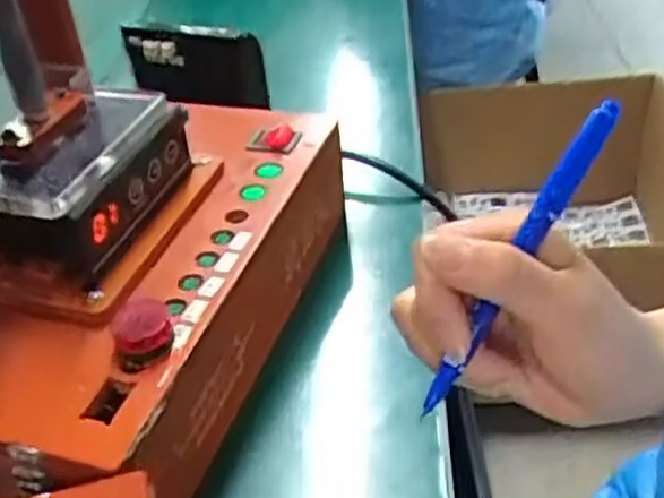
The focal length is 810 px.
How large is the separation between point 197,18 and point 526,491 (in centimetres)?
73.5

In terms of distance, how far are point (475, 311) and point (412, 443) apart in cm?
13.8

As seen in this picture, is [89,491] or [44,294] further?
[44,294]

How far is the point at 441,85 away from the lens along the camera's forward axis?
145.7 cm

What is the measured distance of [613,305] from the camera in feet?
1.022

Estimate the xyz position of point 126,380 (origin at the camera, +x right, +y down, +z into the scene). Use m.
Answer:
(-0.094, 0.060, 0.367)

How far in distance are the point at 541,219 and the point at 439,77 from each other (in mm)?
1189

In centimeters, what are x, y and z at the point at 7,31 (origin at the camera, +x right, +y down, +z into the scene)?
(-16.2, -10.9, 39.9)

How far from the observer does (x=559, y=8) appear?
2.014 m

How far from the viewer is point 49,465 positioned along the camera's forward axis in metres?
0.342

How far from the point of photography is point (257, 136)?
0.518m

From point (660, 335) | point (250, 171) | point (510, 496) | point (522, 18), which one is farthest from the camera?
point (522, 18)

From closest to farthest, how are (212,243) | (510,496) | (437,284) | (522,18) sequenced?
(437,284) < (212,243) < (510,496) < (522,18)

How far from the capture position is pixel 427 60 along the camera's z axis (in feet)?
4.513

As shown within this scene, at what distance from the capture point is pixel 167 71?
638mm

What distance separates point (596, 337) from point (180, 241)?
23.1 cm

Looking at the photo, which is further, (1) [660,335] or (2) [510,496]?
(2) [510,496]

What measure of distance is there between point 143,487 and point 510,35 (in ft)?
5.095

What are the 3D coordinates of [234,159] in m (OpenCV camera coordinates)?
(-0.059, -0.055, 0.494)

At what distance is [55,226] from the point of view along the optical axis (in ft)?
1.266

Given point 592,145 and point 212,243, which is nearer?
point 592,145

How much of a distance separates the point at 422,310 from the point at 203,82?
40.2 cm

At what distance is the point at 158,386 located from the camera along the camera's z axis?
365 mm
